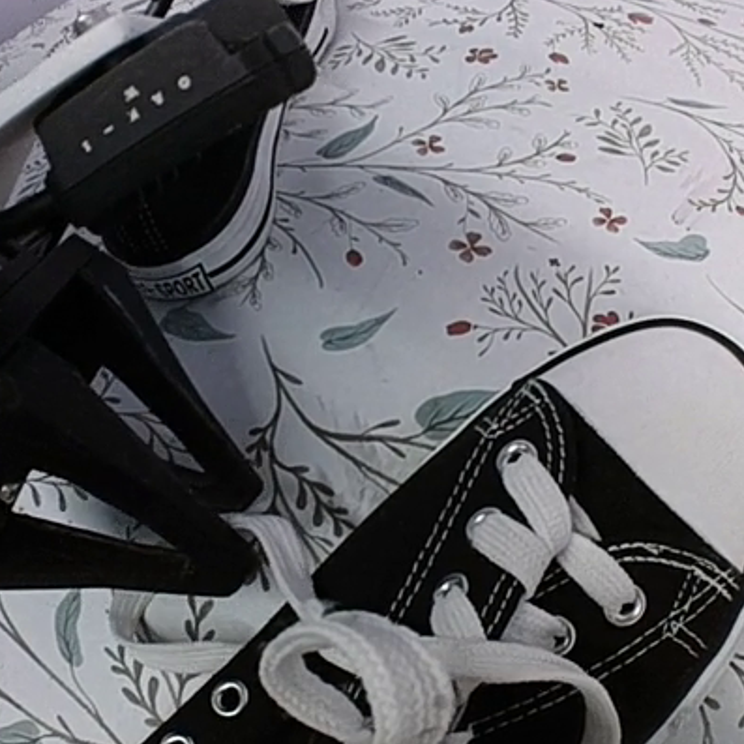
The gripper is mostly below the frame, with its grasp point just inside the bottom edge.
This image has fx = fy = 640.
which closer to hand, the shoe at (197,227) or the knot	The knot.
